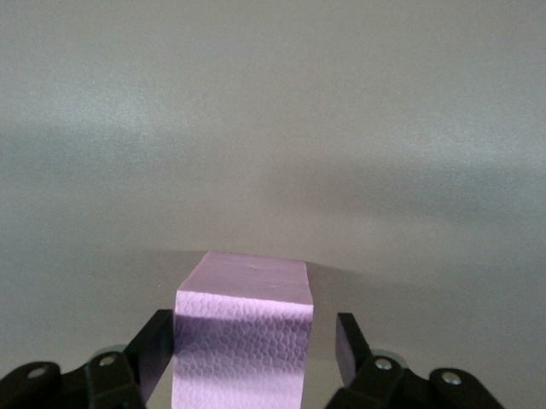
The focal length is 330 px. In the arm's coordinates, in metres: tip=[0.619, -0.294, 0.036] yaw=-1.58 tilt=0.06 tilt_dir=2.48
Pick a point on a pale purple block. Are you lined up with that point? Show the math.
Pale purple block: pixel (243, 310)
Going straight down, the gripper lands at: (254, 333)
Gap right in the image ~ -0.002 m
Gap up in the image ~ 0.022 m
Image right, in the arm's axes = (cos(yaw), sin(yaw)) = (cos(-1.58), sin(-1.58)) = (-0.009, -1.000)
Image up, in the arm's axes = (-sin(yaw), cos(yaw)) = (1.000, -0.009)
Move = gap right * image right + gap up * image up = -0.002 * (-0.009, -1.000) + 0.022 * (1.000, -0.009) = (0.022, 0.002) m
Target = tip + move = (0.619, -0.294) + (0.022, 0.002) = (0.641, -0.292) m
Distance to move = sqrt(0.022**2 + 0.002**2) = 0.022 m
Lined up (within 0.02 m)? 0.022 >= 0.02, so no
